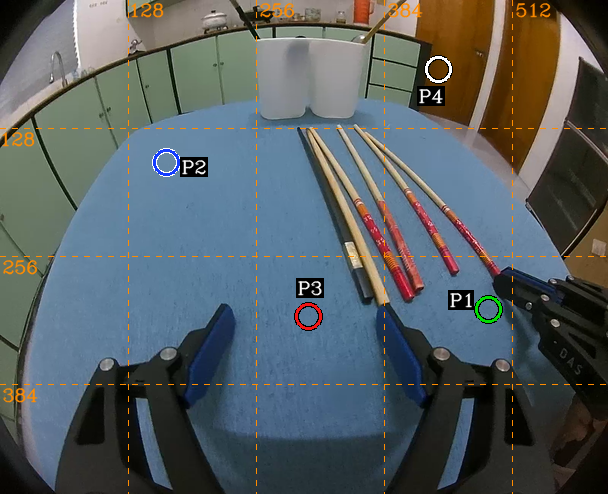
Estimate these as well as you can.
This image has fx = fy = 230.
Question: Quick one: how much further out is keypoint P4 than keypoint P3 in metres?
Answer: Roughly 1.439 m.

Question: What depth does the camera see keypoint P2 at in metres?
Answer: Roughly 0.226 m.

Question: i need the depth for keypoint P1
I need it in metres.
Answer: Roughly 0.120 m.

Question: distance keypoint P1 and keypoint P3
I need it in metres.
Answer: Roughly 0.124 m.

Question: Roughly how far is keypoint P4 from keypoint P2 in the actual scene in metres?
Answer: Roughly 2.684 m.

